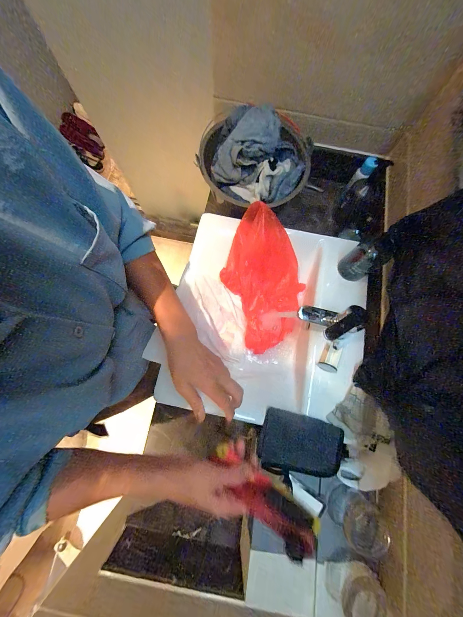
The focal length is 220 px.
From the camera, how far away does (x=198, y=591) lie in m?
0.382

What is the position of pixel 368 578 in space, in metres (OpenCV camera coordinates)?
(0.212, 0.417, 0.339)

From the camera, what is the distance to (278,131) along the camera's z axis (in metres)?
0.464

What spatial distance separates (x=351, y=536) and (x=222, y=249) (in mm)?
576

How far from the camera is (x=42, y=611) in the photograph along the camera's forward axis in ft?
1.052

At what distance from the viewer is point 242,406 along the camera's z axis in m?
0.449

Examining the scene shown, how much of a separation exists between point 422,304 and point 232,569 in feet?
1.992

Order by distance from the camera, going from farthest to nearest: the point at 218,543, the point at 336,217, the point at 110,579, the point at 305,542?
the point at 336,217
the point at 218,543
the point at 110,579
the point at 305,542

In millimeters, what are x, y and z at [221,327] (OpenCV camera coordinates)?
(-24, 45, 518)

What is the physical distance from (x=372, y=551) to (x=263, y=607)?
0.209m

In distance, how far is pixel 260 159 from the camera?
0.453 meters

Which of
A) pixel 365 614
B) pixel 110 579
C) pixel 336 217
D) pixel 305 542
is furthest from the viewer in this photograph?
pixel 336 217

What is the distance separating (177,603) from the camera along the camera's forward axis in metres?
0.360

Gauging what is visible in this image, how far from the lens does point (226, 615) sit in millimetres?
355

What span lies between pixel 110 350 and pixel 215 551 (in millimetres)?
487

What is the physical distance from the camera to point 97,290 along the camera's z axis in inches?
9.64

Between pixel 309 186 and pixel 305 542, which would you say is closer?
pixel 305 542

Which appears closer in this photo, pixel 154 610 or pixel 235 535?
pixel 154 610

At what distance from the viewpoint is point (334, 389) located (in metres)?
0.439

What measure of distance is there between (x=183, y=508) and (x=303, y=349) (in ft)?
1.550

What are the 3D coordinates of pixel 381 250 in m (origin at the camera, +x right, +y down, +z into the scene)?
(0.267, -0.104, 0.390)

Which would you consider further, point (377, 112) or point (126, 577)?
point (377, 112)

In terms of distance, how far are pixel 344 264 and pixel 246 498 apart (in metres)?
0.447
